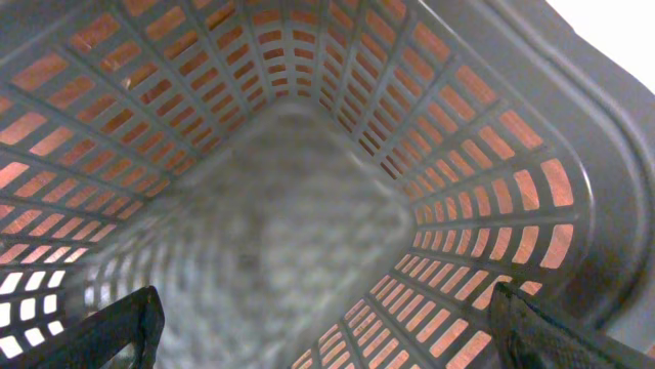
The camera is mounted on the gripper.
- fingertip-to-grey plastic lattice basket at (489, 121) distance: 0.154 m
